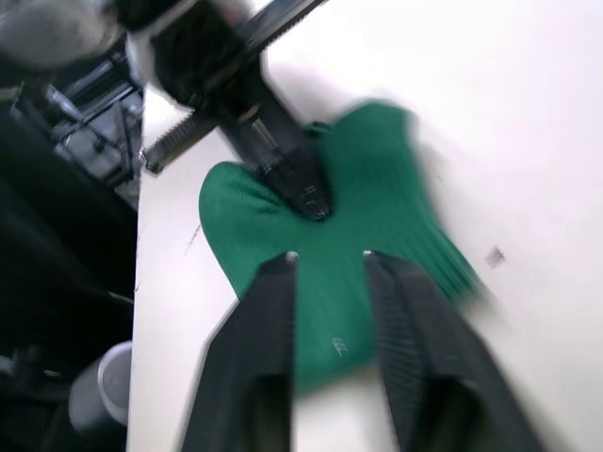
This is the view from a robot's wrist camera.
Input: Which of pixel (31, 20) and pixel (259, 40) is at the front, depth-wise?
Output: Pixel (259, 40), I think.
Input: Pixel (268, 190) nearer to the lens than pixel (267, 28)?
Output: No.
Input: Checking: how far is pixel (286, 205) from my camera right now, in mm?
Output: Around 179mm.
